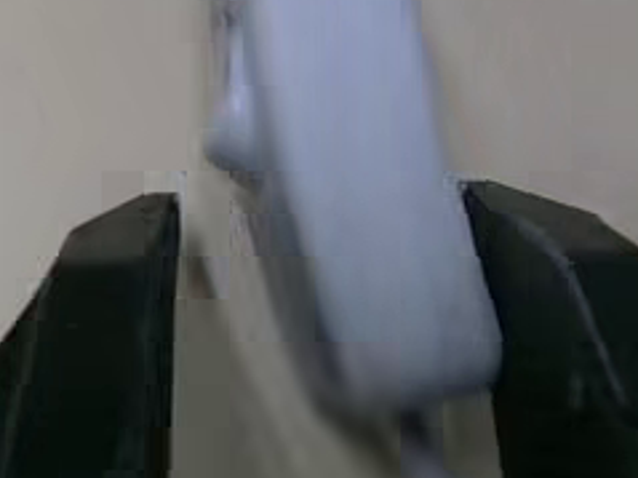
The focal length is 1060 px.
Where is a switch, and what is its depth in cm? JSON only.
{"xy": [332, 158], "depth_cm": 8.1}
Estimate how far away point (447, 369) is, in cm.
8.0
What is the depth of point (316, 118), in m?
0.08
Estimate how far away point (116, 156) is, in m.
0.11
